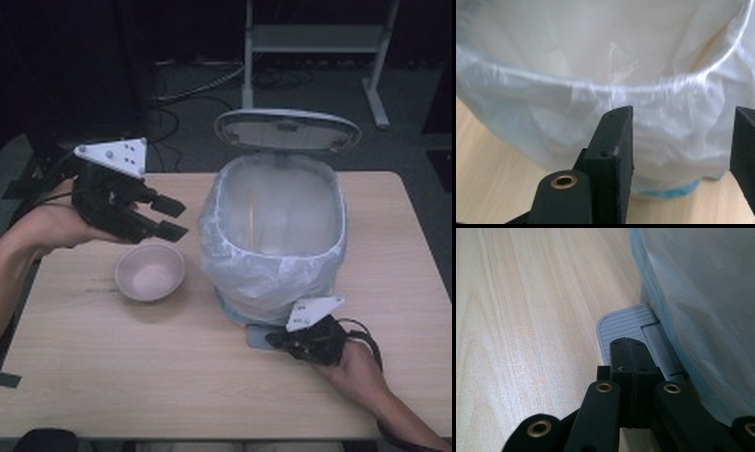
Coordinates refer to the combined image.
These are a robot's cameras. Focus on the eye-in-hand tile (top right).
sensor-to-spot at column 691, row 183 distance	30.2 cm
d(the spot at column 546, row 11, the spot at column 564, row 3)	2.3 cm
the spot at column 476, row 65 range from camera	19.4 cm
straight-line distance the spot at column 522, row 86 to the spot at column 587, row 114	4.1 cm
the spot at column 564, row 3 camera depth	31.7 cm
